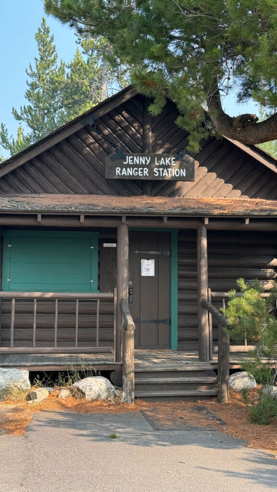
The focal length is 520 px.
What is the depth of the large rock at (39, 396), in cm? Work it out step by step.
Opposite edges: (28, 395), (48, 395)
Physical span ≈ 31.2 cm
Span in pixels = 48 − 28 = 20 px
Depth = focal length × physical span ÷ span in pixels = 520 × 31.2 ÷ 20 = 811.2 cm
